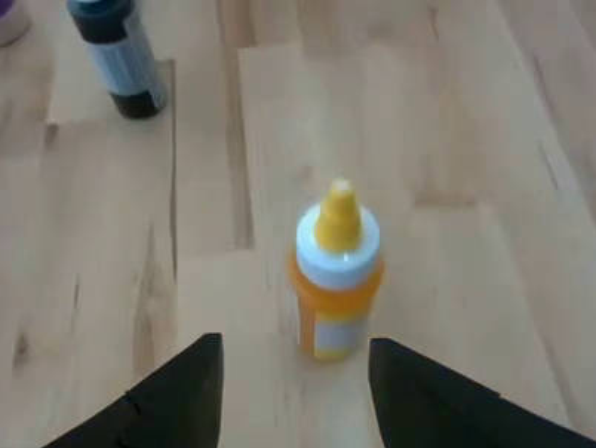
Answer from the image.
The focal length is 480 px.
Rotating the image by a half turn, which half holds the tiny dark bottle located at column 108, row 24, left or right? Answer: Right.
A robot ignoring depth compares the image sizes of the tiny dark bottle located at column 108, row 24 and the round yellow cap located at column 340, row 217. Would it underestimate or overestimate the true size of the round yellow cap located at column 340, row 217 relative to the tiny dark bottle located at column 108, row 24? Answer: Overestimate.
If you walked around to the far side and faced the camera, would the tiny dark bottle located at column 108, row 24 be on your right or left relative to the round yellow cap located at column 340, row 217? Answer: Right.
